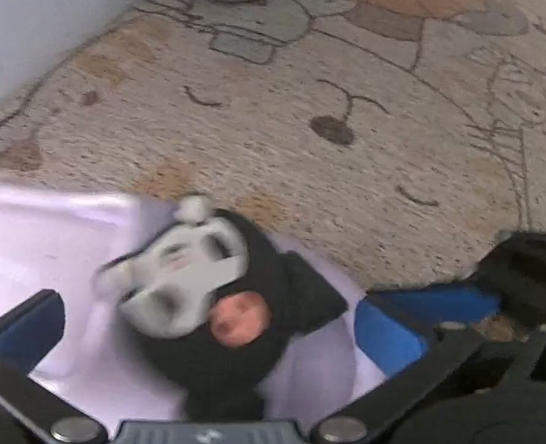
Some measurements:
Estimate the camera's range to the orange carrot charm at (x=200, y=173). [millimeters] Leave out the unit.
not found
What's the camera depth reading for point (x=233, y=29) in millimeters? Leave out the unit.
314
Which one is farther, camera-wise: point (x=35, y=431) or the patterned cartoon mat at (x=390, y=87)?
patterned cartoon mat at (x=390, y=87)
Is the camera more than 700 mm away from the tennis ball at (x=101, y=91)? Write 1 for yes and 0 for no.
not found
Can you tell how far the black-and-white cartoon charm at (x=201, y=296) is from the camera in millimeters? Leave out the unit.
125
